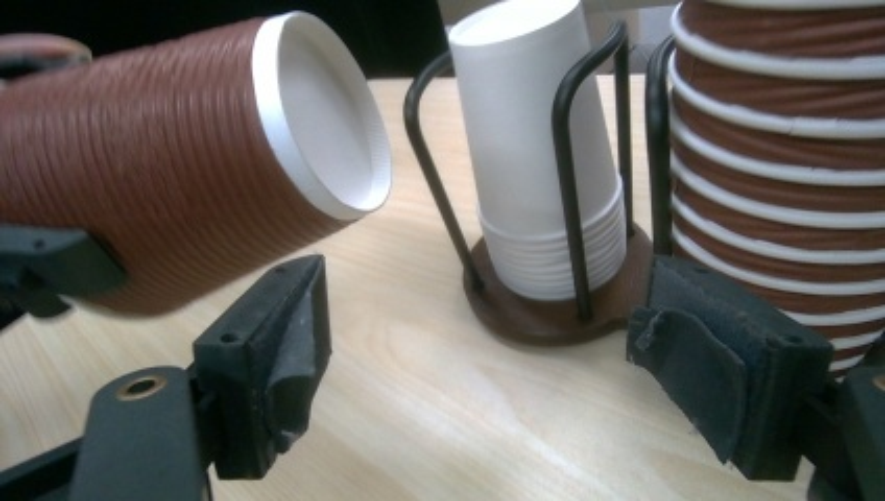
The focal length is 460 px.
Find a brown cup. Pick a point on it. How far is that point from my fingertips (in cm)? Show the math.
Where the fingertips would meet: at (477, 277), depth ≈ 11.2 cm
Brown cup: at (197, 149), depth ≈ 11.5 cm
Ahead = object depth − fingertip depth = 11.5 − 11.2 = 0.3 cm
Right of the fingertips ≈ -7.1 cm
Down from the fingertips ≈ -3.2 cm
Distance = √(ahead² + right² + down²) = √(0.3² + (-7.1)² + (-3.2)²) = 7.8 cm
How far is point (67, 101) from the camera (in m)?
0.123
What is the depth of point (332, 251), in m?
0.359
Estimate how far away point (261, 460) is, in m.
0.061
